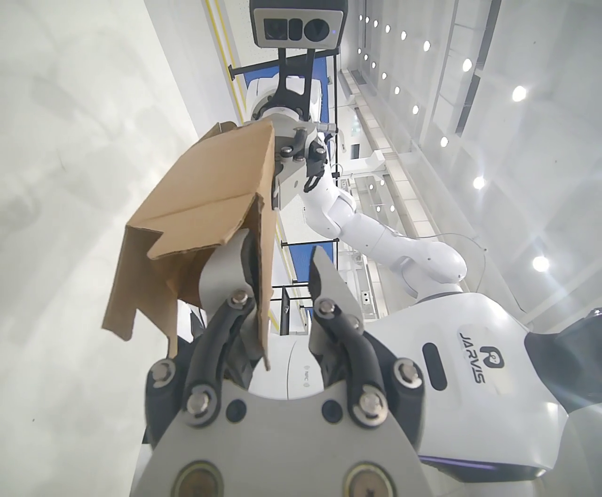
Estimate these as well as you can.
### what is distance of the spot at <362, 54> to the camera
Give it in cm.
571.2 centimetres

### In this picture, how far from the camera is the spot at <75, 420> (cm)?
22.1 centimetres

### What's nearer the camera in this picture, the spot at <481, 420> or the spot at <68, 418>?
the spot at <68, 418>

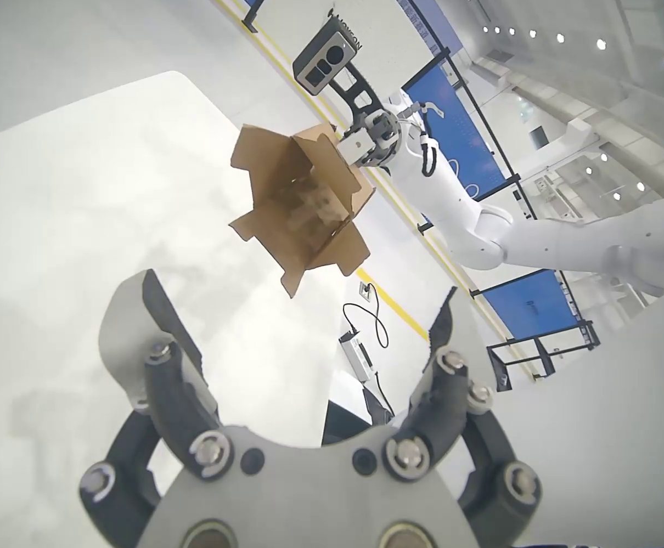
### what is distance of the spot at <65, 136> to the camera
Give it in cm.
29.9 centimetres

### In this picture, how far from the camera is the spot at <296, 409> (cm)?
41.8 centimetres

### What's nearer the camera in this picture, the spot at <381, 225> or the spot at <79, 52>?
the spot at <79, 52>

